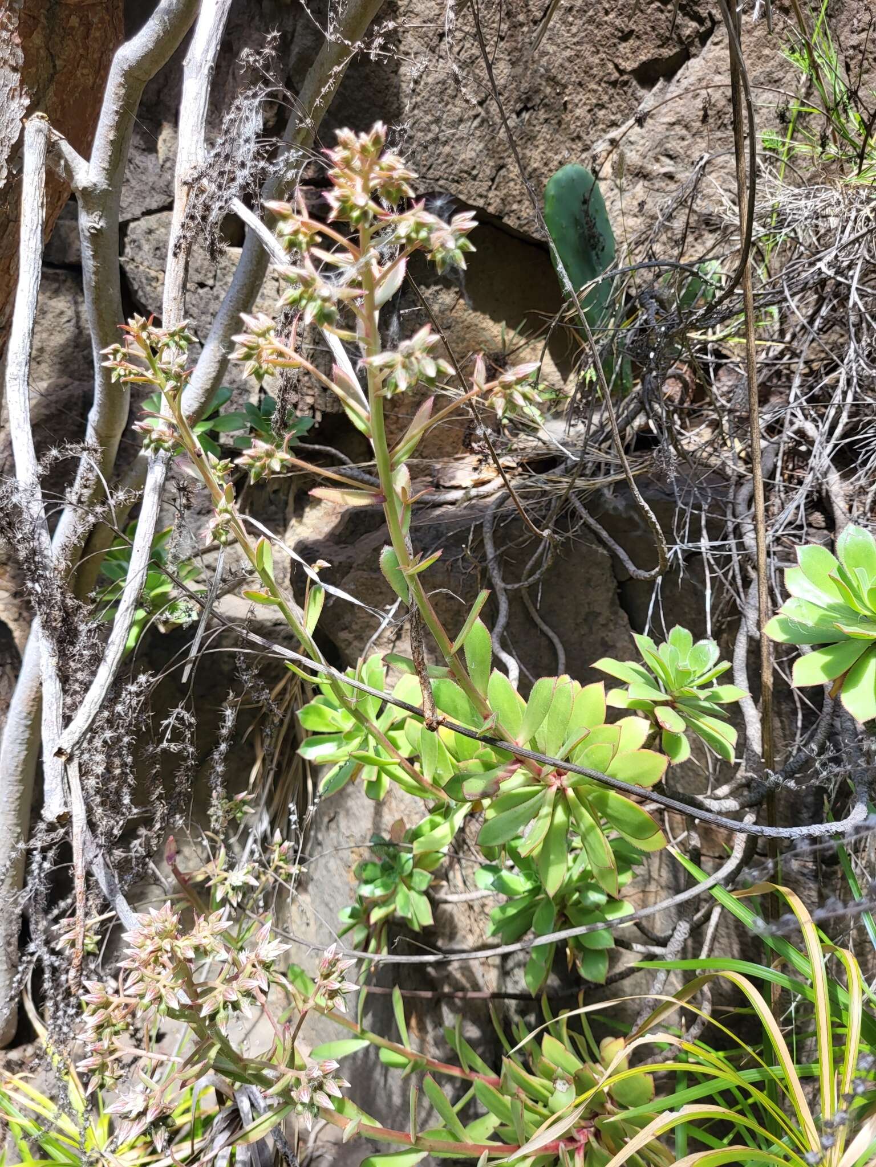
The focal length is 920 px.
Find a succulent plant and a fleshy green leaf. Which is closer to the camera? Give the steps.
Succulent plant: pixel (580, 235), depth: about 73.8 cm
Fleshy green leaf: pixel (555, 848), depth: about 54.6 cm
Depths: 54.6 < 73.8
Closer to the camera: fleshy green leaf
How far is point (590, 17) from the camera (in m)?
0.93
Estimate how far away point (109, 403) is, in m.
0.75
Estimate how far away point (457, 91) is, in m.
0.90
